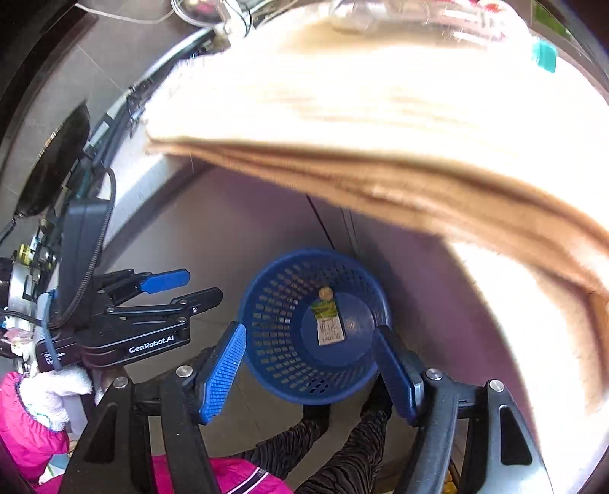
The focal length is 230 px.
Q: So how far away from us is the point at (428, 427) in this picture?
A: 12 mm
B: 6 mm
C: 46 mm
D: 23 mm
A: C
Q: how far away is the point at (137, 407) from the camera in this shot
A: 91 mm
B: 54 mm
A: B
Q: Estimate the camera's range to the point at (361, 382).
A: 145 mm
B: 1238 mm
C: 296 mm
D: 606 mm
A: C
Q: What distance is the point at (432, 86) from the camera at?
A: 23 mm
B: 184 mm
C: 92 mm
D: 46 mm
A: C
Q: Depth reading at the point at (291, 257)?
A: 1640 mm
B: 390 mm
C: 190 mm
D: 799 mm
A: B
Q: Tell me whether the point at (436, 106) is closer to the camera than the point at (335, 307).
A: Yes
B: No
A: A
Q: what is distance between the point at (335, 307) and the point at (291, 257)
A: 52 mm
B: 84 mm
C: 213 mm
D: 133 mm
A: C
